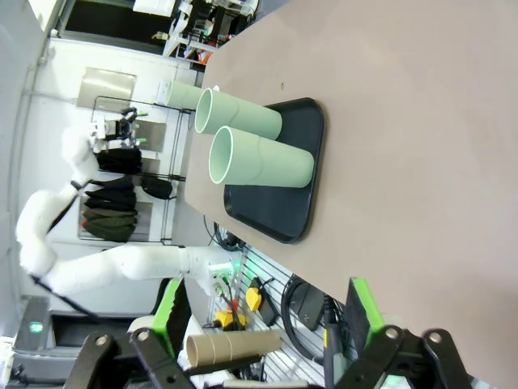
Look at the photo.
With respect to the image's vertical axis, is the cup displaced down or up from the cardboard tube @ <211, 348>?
up

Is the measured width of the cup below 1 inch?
No

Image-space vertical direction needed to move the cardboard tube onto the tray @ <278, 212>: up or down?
up

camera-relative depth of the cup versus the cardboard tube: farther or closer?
closer

